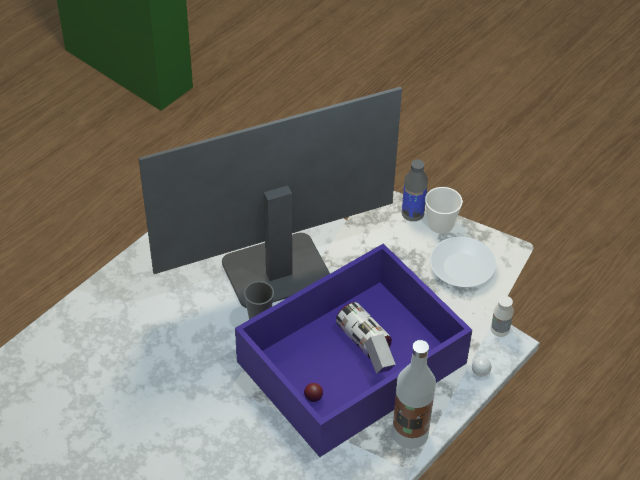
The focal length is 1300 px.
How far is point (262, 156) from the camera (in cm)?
268.5
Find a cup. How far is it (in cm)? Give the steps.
Position in the image: (442, 209)
Edge pixels: (443, 187), (443, 233)
Size in pixels = 233 - 187 = 46 px
True size ≈ 10.9 cm
Distance = focal length · true size / size in pixels = 1300 · 10.9 / 46 = 308.0 cm
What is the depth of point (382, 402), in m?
2.680
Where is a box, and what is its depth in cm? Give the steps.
Position in the image: (380, 353)
Edge pixels: (373, 336), (386, 370)
Size in pixels = √((386 - 373)² + (370 - 336)²) = 36 px
True size ≈ 7.6 cm
Distance = focal length · true size / size in pixels = 1300 · 7.6 / 36 = 274.4 cm
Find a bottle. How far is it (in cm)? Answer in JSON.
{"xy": [414, 192], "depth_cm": 301.7}
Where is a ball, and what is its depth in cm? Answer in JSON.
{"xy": [481, 366], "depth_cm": 276.8}
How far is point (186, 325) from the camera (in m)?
2.878
